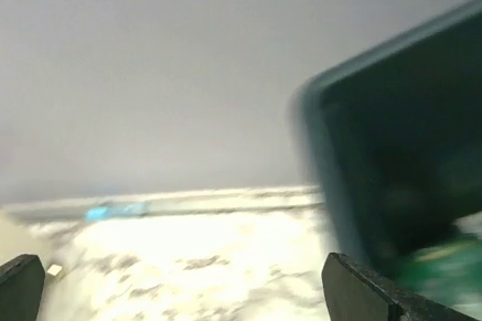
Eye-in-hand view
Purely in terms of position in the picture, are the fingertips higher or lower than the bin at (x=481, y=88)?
Lower.

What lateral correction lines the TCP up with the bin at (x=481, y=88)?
17.3cm to the right.

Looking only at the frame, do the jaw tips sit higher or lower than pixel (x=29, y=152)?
Lower.

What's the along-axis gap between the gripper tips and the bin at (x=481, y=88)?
14.7cm.

